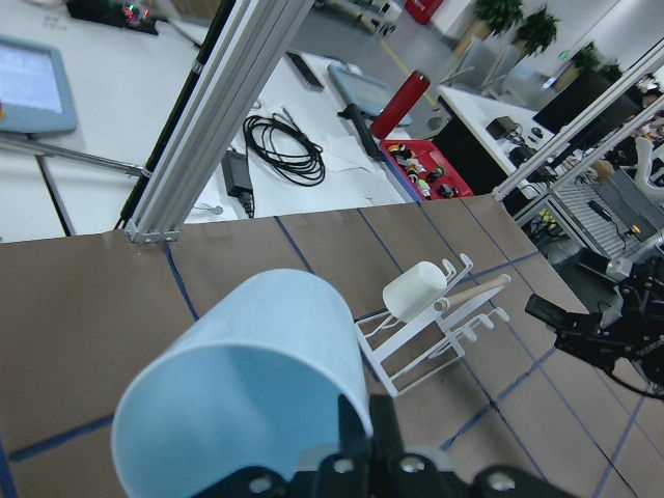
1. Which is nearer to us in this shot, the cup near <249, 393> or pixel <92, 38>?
cup near <249, 393>
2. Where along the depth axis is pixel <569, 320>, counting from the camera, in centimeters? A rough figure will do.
48
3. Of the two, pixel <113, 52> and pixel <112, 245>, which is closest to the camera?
pixel <112, 245>
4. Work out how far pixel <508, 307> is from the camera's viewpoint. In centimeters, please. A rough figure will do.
117
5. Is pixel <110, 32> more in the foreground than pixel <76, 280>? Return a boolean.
False
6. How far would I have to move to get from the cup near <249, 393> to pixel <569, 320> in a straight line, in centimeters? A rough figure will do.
40
